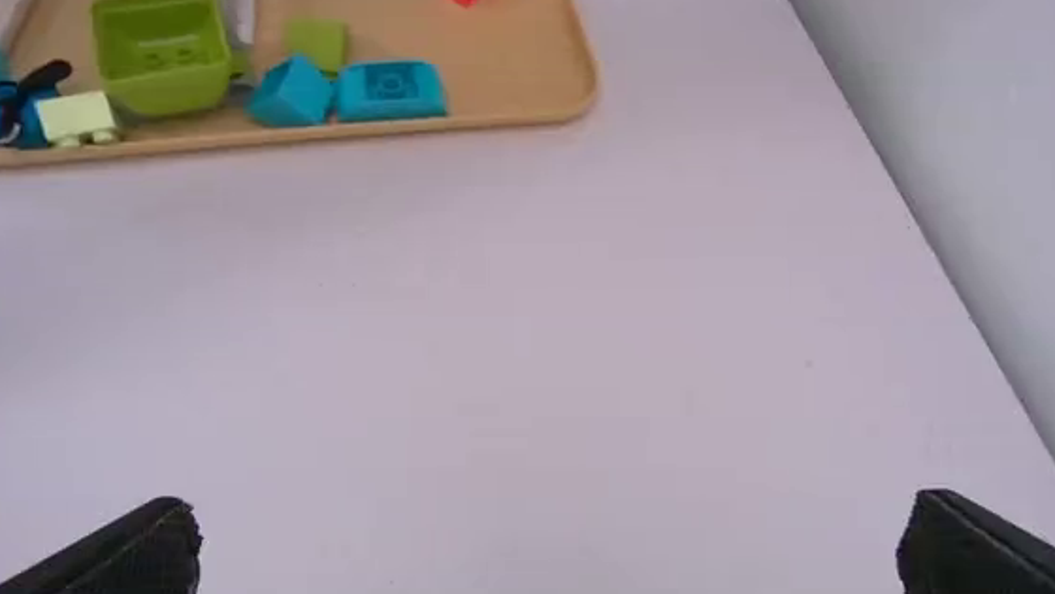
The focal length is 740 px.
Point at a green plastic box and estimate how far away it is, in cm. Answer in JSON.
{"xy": [164, 63], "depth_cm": 41.0}
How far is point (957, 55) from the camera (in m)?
0.449
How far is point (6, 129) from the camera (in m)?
0.374
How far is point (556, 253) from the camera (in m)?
0.410
